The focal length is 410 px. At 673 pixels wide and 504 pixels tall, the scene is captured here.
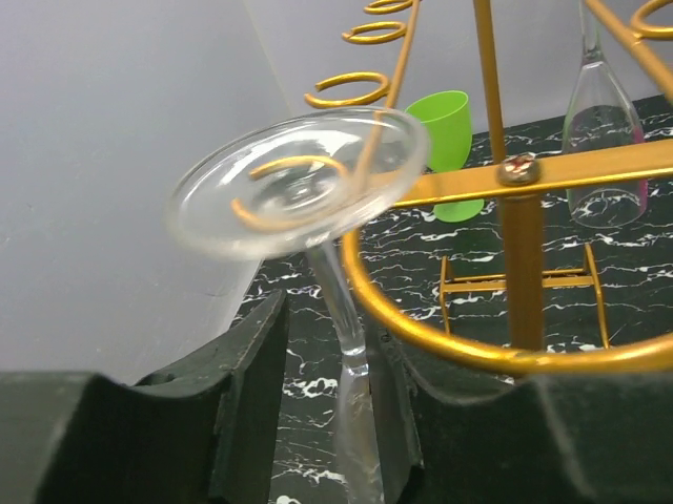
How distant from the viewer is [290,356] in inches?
20.86

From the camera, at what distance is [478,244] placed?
55.4cm

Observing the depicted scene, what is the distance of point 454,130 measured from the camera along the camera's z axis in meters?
0.514

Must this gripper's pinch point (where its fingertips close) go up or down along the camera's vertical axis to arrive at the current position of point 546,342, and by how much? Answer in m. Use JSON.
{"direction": "down", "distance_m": 0.071}

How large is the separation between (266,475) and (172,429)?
7.6cm

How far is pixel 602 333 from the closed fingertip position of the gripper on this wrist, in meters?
0.368

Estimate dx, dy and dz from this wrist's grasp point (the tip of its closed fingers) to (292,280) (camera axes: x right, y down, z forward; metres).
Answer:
(-0.054, 0.022, 0.496)

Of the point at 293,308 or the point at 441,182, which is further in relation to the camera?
the point at 293,308

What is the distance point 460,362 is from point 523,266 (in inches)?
1.40

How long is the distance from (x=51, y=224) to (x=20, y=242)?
0.119 feet

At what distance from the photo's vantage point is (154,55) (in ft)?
1.941

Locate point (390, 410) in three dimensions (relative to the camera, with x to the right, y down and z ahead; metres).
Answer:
(0.014, 0.035, 0.094)

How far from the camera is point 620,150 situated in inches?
3.53

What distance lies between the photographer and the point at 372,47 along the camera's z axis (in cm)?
77.0

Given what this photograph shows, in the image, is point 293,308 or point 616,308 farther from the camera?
point 293,308

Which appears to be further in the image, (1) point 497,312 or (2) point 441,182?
(1) point 497,312

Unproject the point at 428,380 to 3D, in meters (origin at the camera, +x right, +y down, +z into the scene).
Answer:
(0.018, 0.023, 0.075)

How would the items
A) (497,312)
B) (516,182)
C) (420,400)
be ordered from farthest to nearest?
(497,312) → (516,182) → (420,400)

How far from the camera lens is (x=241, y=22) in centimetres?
78.9

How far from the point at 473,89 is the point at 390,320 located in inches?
30.42

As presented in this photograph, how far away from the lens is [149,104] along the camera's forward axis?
57.5 cm

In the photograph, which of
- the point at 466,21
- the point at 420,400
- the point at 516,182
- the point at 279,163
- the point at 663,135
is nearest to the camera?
the point at 420,400

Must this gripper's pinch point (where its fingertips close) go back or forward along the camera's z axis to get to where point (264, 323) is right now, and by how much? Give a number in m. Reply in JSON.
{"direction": "back", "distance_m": 0.035}

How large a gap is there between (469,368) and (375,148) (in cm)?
5.7

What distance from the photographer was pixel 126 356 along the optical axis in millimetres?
489

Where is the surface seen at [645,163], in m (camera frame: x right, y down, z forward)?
(0.066, -0.019, 0.085)

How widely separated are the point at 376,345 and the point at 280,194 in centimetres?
5.1
